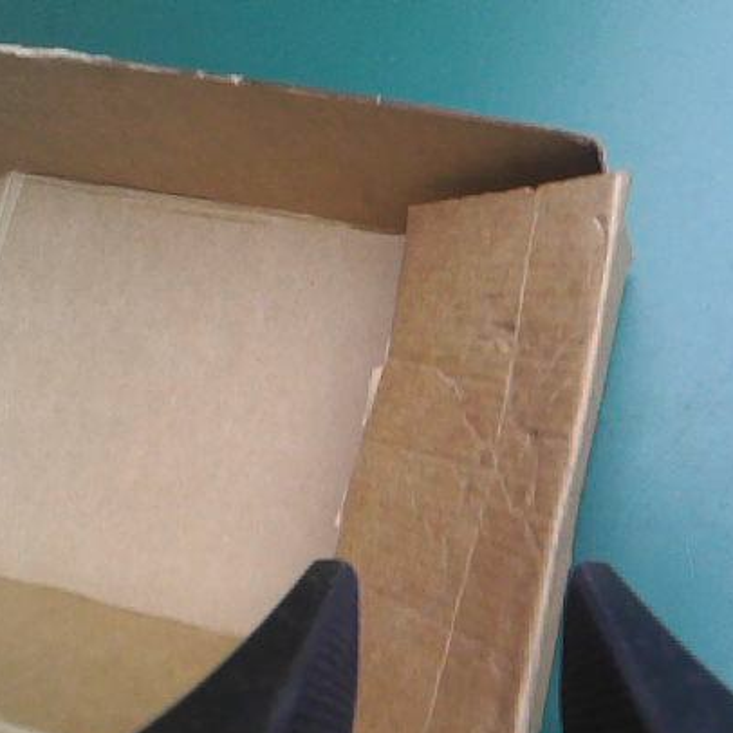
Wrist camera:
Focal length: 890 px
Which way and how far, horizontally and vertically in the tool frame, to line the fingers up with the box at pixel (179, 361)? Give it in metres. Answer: left 0.11, down 0.05
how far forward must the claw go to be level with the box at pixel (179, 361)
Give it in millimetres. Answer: 248
